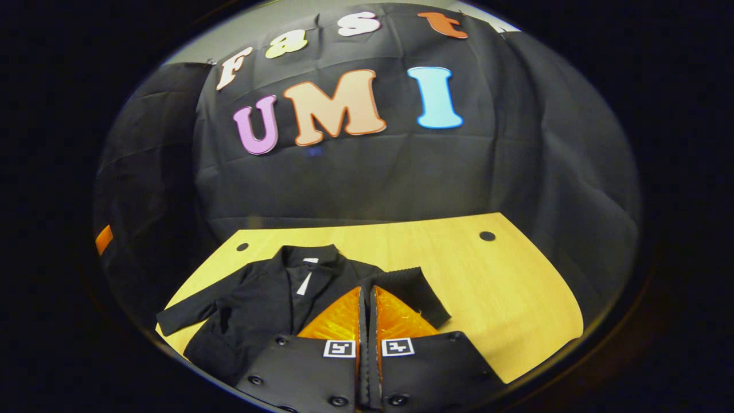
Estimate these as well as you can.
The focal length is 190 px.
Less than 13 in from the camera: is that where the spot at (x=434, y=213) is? No.
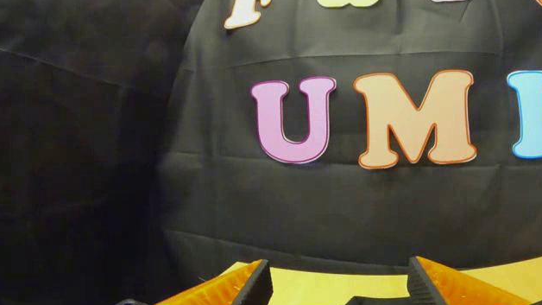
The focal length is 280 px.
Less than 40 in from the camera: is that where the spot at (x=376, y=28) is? Yes.
